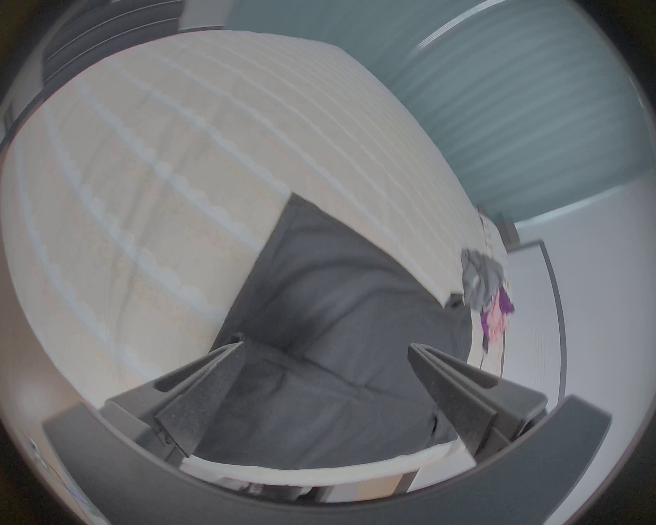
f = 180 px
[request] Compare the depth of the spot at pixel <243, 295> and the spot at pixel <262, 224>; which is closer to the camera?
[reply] the spot at pixel <243, 295>
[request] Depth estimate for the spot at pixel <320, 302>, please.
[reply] 19.4 centimeters
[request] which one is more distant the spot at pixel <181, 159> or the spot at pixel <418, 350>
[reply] the spot at pixel <181, 159>
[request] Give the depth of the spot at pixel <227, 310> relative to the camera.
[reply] 14.5 centimeters
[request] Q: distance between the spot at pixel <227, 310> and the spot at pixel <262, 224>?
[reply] 9.5 centimeters
